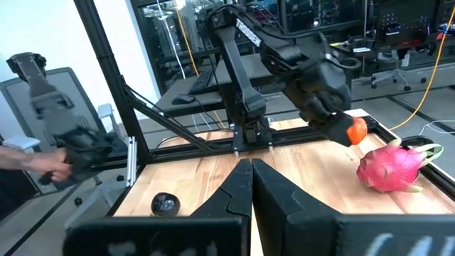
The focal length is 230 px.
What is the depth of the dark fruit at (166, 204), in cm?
49.2
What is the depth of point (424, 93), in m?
2.798
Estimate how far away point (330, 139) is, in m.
0.493
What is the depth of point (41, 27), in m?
2.271
